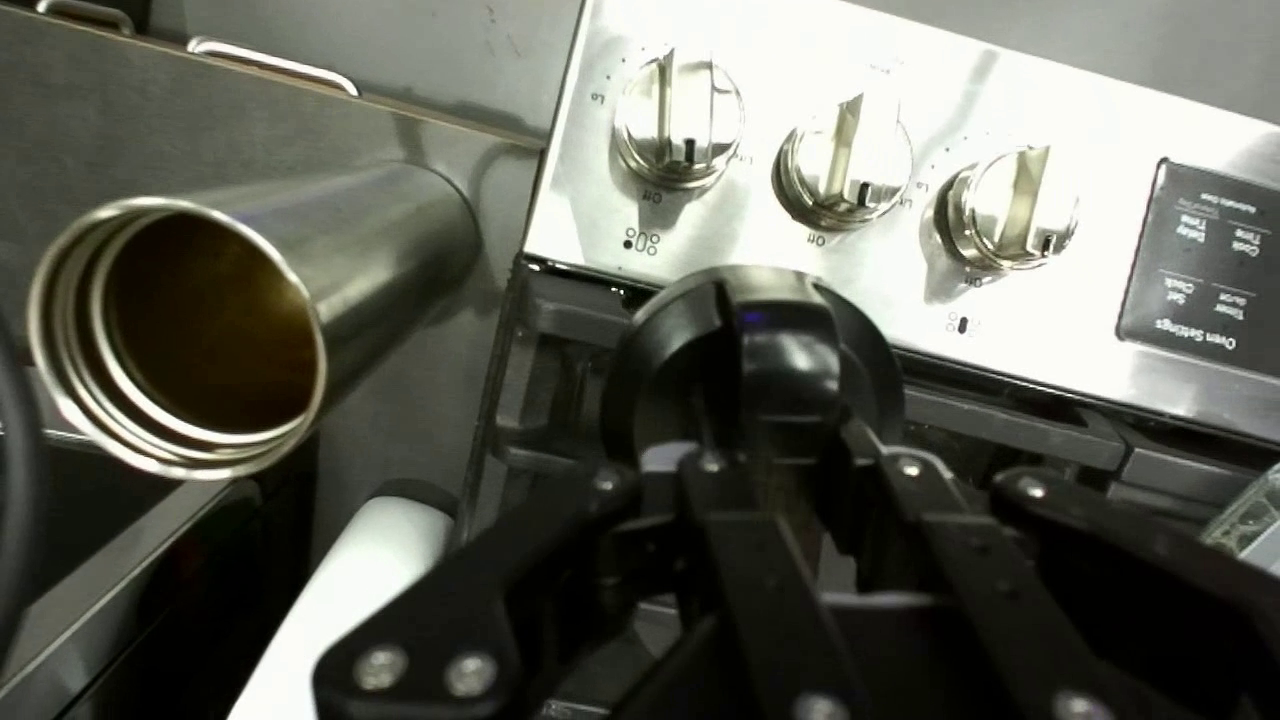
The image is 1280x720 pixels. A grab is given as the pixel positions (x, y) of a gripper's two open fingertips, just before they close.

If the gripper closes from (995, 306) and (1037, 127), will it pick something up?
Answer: Yes

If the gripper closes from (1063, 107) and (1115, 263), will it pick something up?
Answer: No

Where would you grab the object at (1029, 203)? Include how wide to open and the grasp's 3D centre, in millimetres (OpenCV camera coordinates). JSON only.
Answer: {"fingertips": [[972, 137], [1022, 295]], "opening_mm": 70, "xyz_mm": [149, -60, 307]}

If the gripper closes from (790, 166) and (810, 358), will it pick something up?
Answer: No

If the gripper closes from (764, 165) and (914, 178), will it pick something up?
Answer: Yes

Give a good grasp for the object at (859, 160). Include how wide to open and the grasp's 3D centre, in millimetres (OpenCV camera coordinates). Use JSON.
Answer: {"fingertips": [[789, 98], [888, 240]], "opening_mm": 71, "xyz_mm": [81, -79, 302]}

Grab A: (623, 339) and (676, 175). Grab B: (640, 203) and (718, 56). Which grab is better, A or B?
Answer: B

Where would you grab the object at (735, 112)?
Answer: [[594, 97], [757, 163]]

